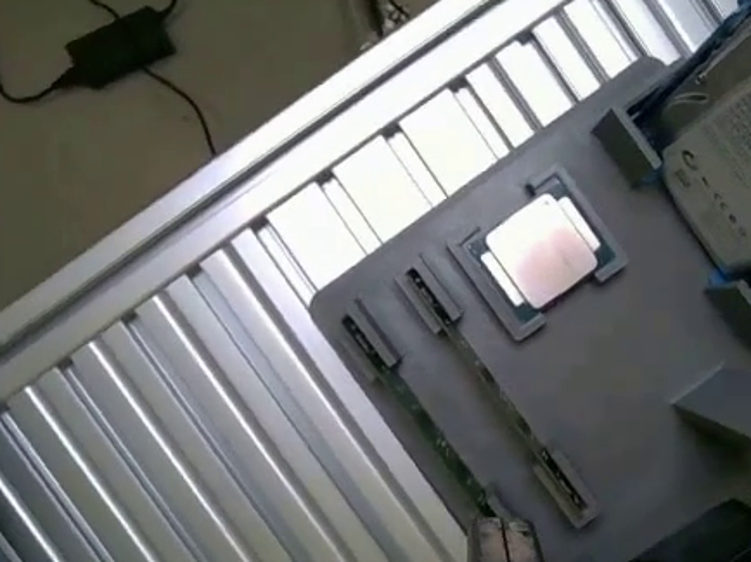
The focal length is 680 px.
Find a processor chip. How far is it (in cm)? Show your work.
Position in the image: (544, 249)
Opposite edges: (497, 282), (585, 220)
Span in the image = √((585 - 497)² + (282 - 220)²) = 108 px
True span ≈ 4.9 cm
Depth = focal length · true span / span in the image = 680 · 4.9 / 108 = 30.9 cm
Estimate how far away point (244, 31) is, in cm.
118.2
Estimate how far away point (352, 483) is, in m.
0.34
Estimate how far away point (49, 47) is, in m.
1.19
